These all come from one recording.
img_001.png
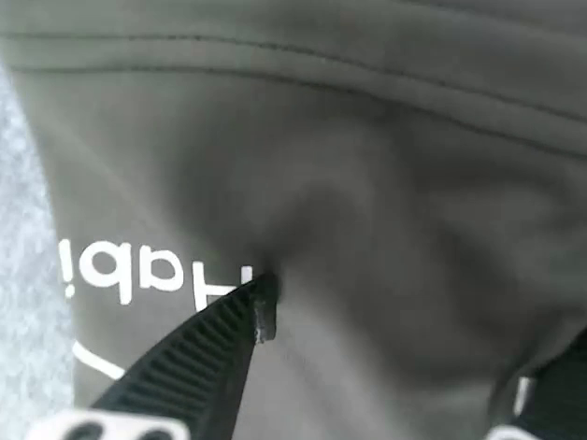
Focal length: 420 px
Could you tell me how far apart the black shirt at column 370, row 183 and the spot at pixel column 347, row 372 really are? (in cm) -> They're about 5.6 centimetres apart.
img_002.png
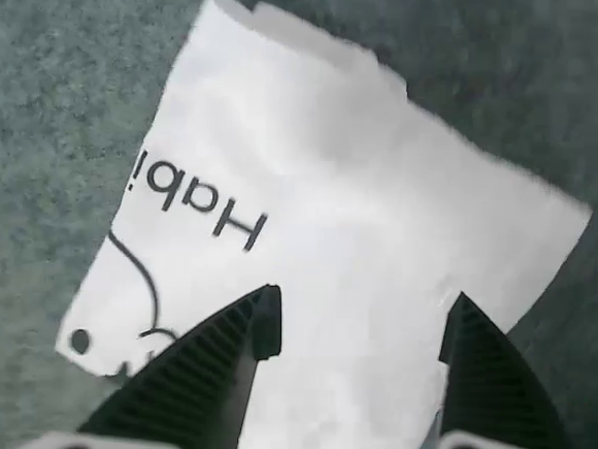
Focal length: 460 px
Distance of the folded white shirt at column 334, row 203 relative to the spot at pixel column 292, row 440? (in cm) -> About 10.8 centimetres, straight-line.
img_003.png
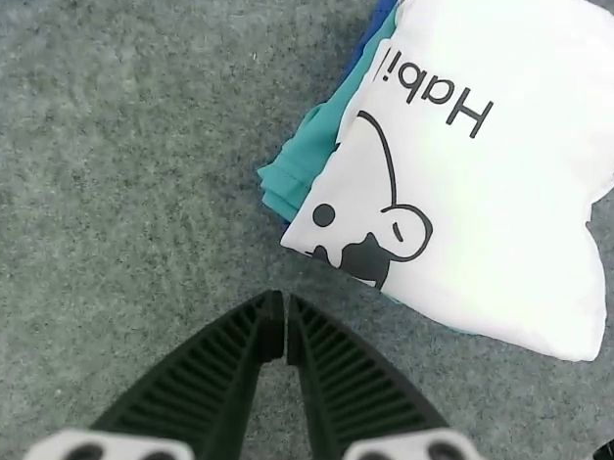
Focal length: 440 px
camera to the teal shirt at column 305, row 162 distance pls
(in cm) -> 21.7 centimetres from the camera.
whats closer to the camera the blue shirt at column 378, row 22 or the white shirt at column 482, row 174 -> the white shirt
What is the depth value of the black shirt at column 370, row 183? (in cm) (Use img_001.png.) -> Approximately 11.2 centimetres.
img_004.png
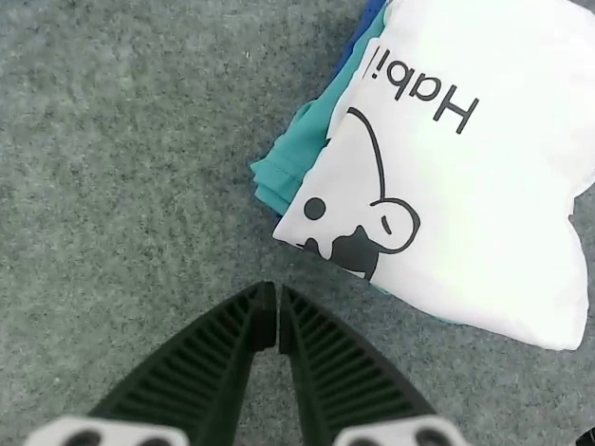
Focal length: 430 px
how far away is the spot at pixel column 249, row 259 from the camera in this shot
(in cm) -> Approximately 24.9 centimetres.
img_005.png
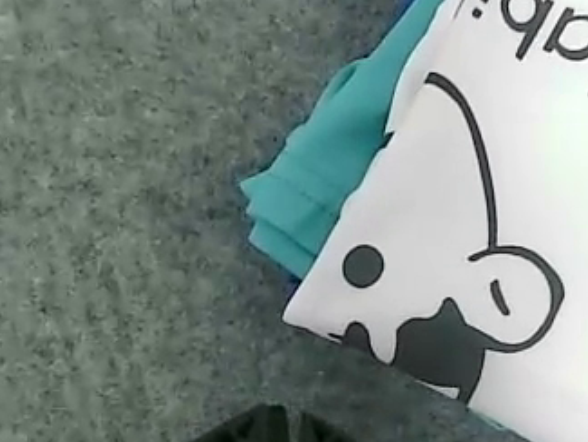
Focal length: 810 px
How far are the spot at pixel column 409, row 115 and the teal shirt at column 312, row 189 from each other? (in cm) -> Approximately 3.2 centimetres.
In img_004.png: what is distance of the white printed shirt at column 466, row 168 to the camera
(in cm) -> 20.3 centimetres or so.
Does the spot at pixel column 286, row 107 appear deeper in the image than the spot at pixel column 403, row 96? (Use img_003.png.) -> yes
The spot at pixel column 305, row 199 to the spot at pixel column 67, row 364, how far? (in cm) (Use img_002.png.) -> 13.7 centimetres or so.
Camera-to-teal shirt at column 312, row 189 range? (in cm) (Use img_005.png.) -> 21.7 centimetres or so.
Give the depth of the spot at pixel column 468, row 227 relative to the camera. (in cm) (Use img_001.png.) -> Around 10.9 centimetres.
